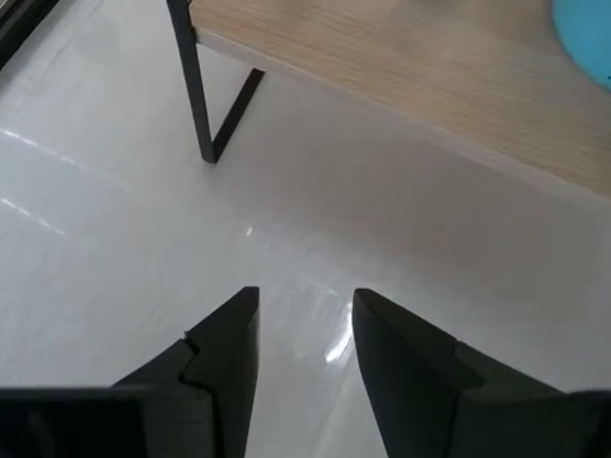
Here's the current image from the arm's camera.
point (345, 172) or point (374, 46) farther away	Point (345, 172)
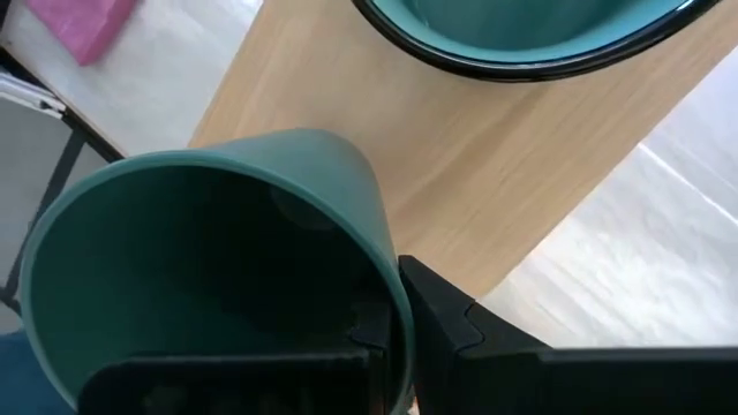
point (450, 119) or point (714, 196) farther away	Point (714, 196)
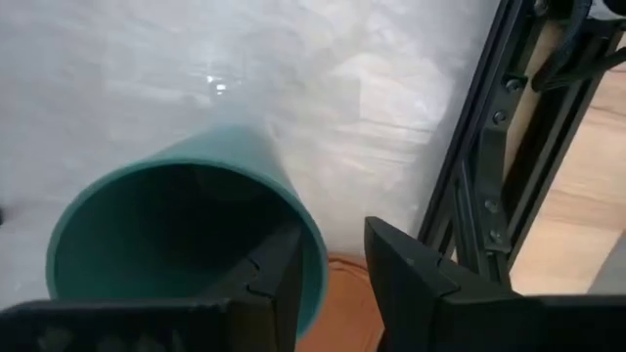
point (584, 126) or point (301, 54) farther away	Point (584, 126)
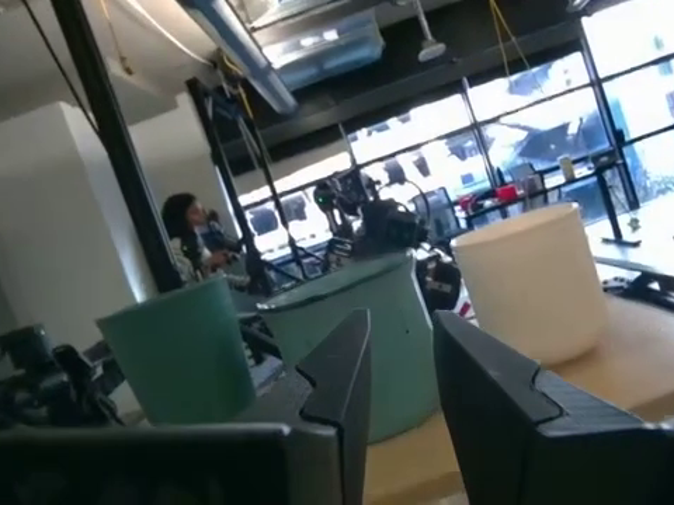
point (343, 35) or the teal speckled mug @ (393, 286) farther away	Point (343, 35)
